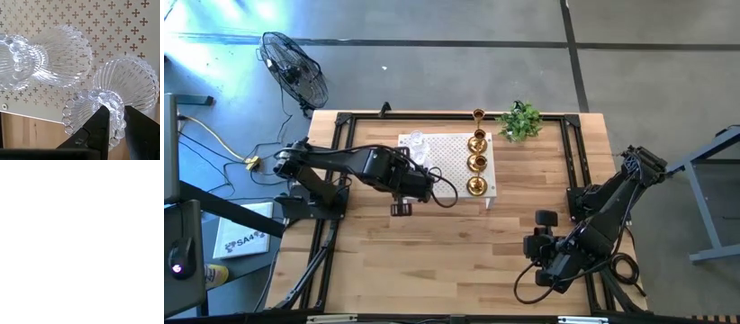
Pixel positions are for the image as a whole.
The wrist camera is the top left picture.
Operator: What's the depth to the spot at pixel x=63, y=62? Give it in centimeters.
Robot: It's 19.6 centimeters away.
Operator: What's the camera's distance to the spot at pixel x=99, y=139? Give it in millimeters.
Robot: Estimated at 65 millimeters.
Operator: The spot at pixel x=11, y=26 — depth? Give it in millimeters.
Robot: The camera is 224 millimeters from the spot at pixel x=11, y=26.
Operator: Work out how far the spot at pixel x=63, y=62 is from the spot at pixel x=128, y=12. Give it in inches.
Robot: Estimated: 3.3 inches.
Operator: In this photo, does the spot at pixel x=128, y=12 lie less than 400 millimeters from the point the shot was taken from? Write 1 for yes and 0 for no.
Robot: 1
